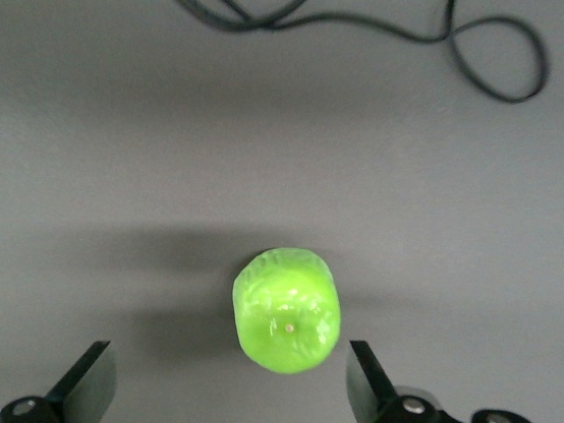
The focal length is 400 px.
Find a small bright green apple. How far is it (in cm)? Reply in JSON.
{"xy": [285, 303], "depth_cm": 21.5}
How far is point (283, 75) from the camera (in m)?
0.27
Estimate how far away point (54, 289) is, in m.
0.29
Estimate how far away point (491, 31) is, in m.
0.26
